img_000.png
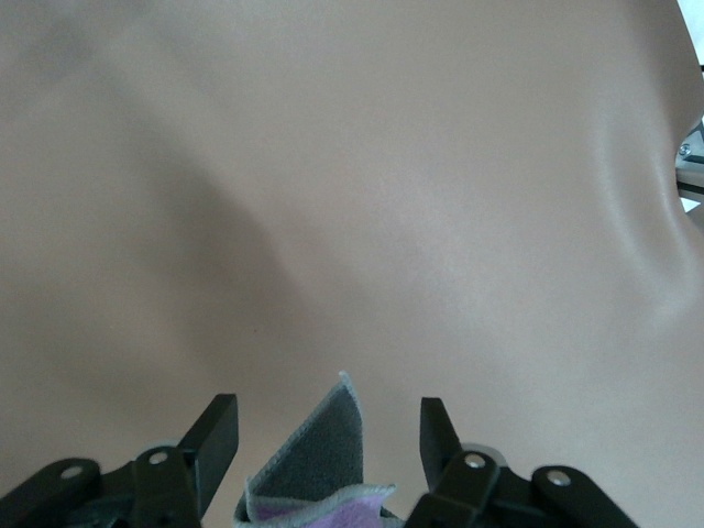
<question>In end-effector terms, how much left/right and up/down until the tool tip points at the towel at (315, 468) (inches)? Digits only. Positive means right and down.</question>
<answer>(-0.3, +1.0)</answer>
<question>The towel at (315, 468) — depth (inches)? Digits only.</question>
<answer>7.3</answer>
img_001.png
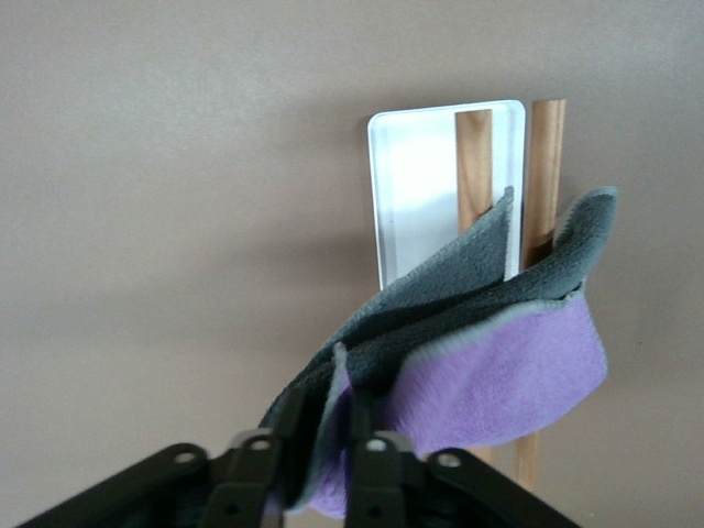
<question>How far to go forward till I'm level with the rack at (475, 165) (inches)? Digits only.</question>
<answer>0.9</answer>
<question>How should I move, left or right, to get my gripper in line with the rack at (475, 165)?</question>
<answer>right</answer>
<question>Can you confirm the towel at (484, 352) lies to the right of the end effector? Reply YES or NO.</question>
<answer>YES.</answer>
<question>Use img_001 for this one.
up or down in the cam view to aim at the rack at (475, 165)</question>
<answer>up</answer>
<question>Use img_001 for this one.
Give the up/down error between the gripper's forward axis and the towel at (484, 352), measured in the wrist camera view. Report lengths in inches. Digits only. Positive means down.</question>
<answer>-1.2</answer>
